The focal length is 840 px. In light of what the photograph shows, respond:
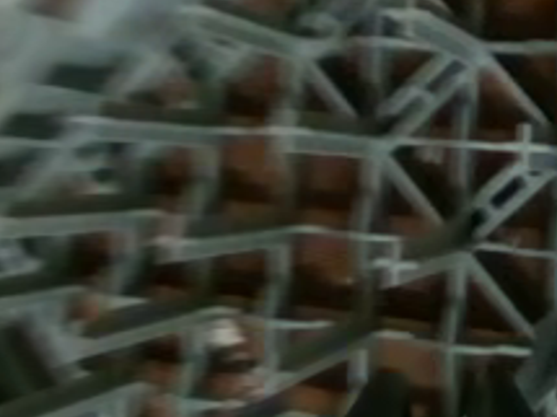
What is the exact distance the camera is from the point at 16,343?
42.3cm

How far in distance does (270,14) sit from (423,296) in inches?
5.21

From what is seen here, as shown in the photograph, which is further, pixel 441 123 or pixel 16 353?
pixel 16 353

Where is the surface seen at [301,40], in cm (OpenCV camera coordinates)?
(1.0, -7.0, 34.6)

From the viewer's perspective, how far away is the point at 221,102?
1.207ft

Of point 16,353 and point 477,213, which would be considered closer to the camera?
point 477,213

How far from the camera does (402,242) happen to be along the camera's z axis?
0.326 m

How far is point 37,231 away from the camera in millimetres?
405

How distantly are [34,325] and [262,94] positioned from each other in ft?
0.511

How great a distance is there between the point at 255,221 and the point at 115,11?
0.328ft

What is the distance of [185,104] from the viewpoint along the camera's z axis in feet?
1.229

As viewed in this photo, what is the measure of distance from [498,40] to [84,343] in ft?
0.745

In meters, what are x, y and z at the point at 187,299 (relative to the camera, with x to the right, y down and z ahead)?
(-0.036, 0.038, 0.375)

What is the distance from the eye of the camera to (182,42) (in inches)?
14.59

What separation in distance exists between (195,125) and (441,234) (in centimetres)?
11.9

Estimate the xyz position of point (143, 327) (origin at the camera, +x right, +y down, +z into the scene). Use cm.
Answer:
(-5.3, 4.8, 36.7)

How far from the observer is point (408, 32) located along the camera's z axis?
1.045 ft

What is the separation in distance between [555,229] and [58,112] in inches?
8.55

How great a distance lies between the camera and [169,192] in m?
0.382

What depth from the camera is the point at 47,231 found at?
401 millimetres
